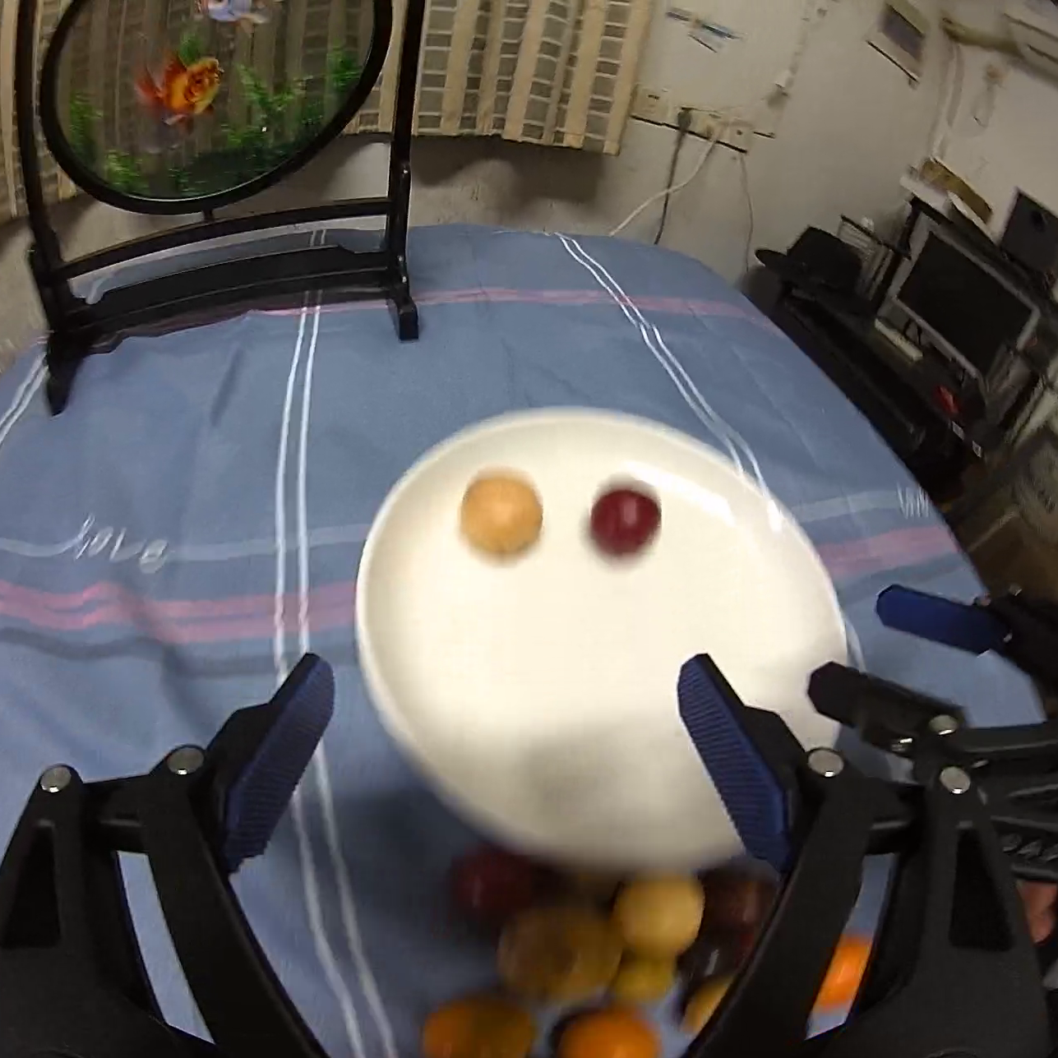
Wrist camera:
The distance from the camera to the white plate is 22.5cm.
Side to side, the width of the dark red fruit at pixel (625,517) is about 3.7cm.
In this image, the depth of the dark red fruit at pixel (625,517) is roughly 25.4cm.
